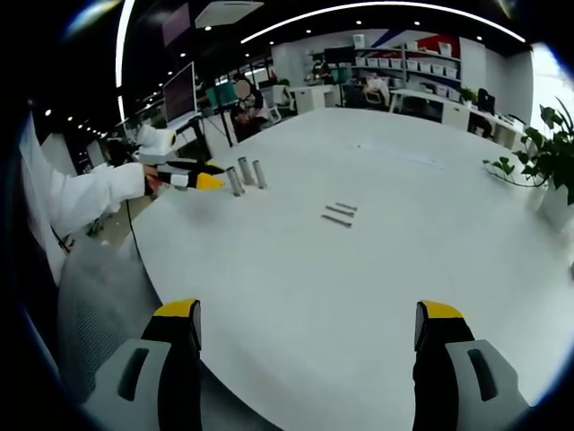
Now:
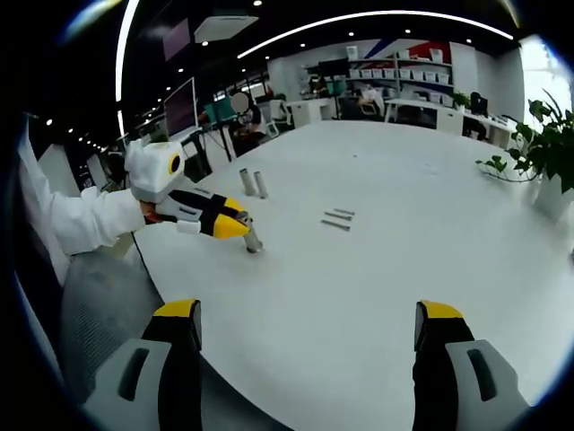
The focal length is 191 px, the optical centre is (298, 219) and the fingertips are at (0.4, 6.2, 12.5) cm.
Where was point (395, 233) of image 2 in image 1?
[398, 232]
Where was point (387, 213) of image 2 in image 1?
[391, 209]
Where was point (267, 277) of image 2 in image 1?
[265, 271]
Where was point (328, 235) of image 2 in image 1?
[328, 231]
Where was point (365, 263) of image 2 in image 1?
[366, 263]
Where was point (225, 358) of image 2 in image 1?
[220, 357]
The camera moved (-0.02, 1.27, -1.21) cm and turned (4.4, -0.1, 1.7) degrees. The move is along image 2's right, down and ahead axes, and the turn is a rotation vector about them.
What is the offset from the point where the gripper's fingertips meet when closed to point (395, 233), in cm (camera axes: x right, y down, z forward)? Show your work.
Match in image 1: (398, 232)
Lens distortion: too large to triangulate
Depth by eye ≈ 27.0 cm
Right of the camera ≈ 15.3 cm
Down from the camera ≈ 2.2 cm
Offset = (right, down, depth) − fingertips = (15.3, 2.2, 27.0) − (0.4, 6.2, 12.5) = (14.9, -4.0, 14.5) cm
Would closing now pinch that exact spot? no
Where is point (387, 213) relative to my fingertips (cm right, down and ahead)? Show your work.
Match in image 1: (391, 209)
Lens distortion: small
Without the rotation = (391, 209) rotated by (-4.4, 0.1, -1.7) degrees = (391, 221)
Disparity in y = 221 − 213 = 8 px, too small to triangulate
Depth by eye ≈ 31.1 cm
Right of the camera ≈ 15.8 cm
Down from the camera ≈ -1.1 cm
Offset = (right, down, depth) − fingertips = (15.8, -1.1, 31.1) − (0.4, 6.2, 12.5) = (15.4, -7.3, 18.6) cm
Would closing now pinch that exact spot? no
